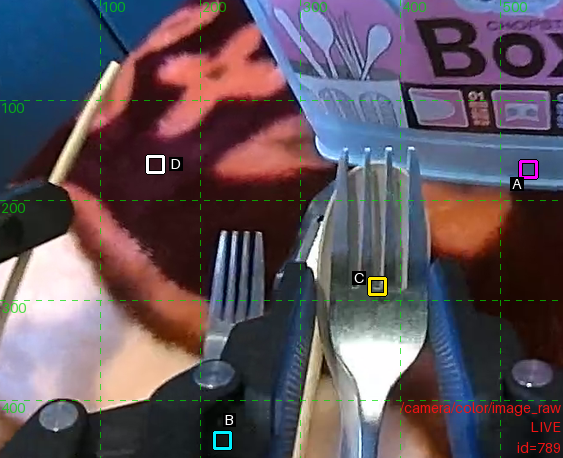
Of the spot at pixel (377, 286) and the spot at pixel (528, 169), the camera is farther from the spot at pixel (528, 169).
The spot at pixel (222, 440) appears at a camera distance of 0.078 meters.
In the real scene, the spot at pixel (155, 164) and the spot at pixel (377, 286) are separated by 0.176 meters, point to point.
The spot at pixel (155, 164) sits 0.266 meters from the camera.
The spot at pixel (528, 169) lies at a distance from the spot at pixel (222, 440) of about 0.147 meters.
